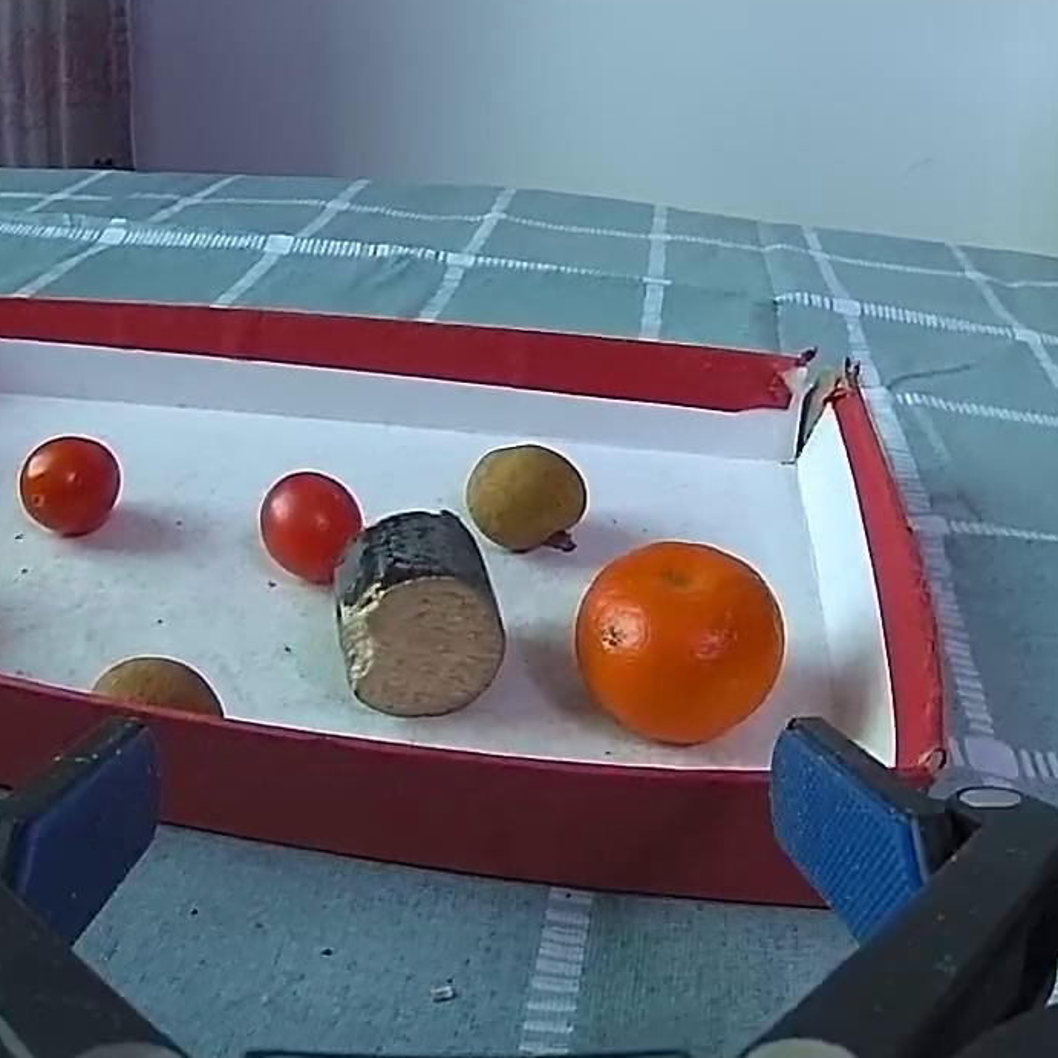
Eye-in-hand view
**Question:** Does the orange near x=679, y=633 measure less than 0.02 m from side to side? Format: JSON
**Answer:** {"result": false}

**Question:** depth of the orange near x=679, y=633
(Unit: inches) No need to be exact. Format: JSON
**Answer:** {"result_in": 9}

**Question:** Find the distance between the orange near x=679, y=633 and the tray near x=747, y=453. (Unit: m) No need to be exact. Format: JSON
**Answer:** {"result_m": 0.14}

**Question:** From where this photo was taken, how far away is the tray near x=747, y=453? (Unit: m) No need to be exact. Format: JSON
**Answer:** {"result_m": 0.35}

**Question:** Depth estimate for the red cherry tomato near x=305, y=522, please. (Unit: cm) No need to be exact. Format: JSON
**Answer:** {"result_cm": 28}

